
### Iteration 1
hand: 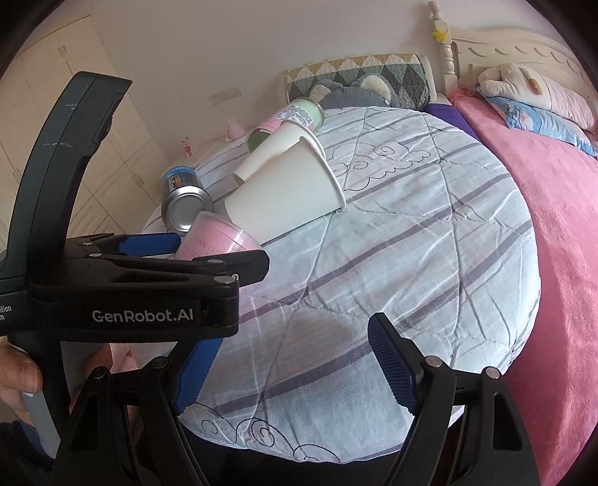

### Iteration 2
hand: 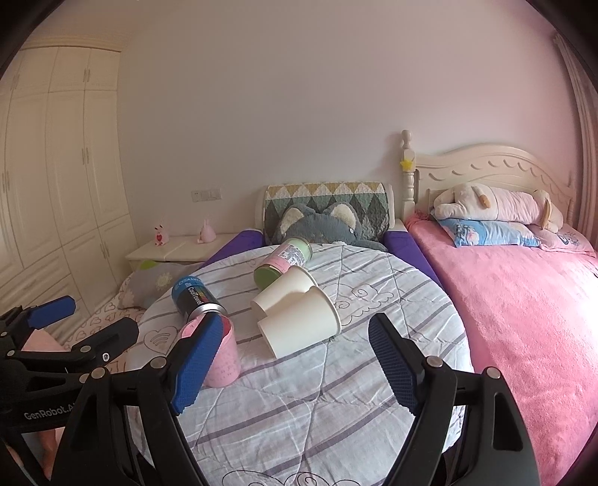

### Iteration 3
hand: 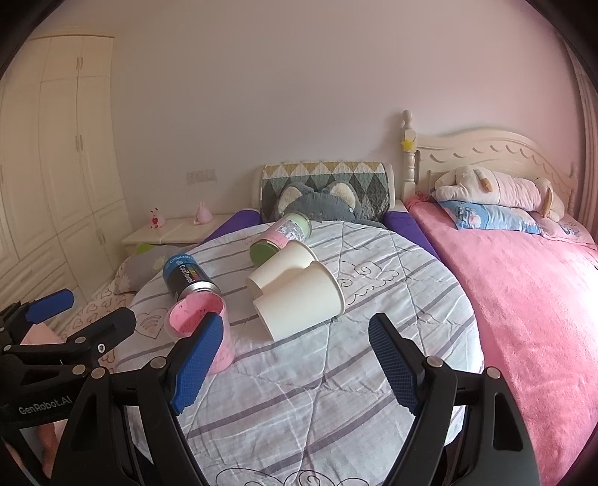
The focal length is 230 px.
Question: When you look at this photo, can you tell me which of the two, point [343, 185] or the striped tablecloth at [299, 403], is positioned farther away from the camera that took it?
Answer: point [343, 185]

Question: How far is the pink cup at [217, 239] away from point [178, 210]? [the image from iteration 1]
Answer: 129 mm

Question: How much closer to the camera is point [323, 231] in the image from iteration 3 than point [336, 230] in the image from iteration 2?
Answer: 525 mm

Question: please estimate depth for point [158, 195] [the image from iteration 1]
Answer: 1835 mm

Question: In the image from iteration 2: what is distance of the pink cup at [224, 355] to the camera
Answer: 221 mm

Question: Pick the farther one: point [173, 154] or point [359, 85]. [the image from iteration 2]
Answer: point [173, 154]

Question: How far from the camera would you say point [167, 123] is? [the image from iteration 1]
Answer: 1485 mm

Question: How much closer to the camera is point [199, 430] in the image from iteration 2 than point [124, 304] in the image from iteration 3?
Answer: 828 mm

